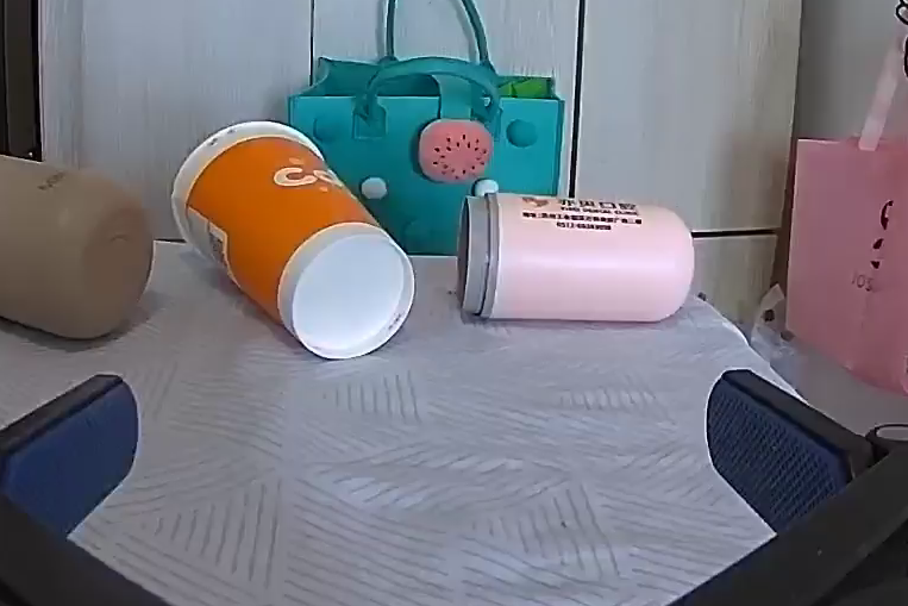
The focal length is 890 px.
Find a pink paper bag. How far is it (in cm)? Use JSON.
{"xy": [884, 270], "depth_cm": 88.8}
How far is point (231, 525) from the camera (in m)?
0.258
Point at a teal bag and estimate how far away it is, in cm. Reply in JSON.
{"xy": [426, 136], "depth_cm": 93.9}
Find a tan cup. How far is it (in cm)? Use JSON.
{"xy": [27, 242], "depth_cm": 36.0}
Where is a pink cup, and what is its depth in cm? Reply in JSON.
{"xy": [575, 261], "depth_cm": 42.2}
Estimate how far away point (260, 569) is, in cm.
23.7
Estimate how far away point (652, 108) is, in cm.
121.1
